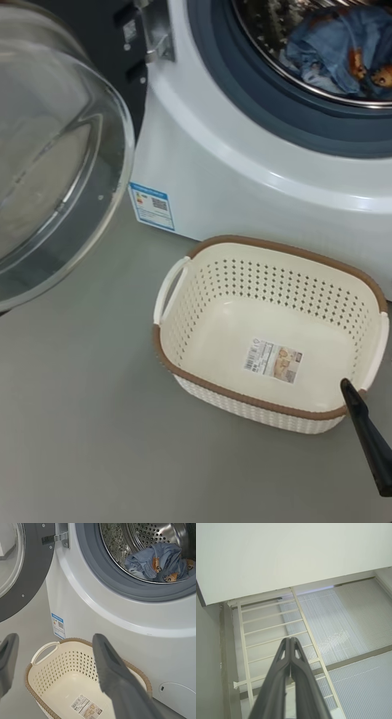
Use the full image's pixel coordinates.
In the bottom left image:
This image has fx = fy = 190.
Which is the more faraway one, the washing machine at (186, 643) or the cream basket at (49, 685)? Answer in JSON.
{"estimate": "cream basket"}
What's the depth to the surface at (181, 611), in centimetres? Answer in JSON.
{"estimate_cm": 40.4}
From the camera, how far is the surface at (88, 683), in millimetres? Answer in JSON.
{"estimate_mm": 599}
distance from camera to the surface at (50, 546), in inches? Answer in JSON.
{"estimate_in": 17.4}
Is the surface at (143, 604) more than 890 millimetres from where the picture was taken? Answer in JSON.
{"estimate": false}
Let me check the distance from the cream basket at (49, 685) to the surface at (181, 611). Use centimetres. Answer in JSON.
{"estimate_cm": 40.9}
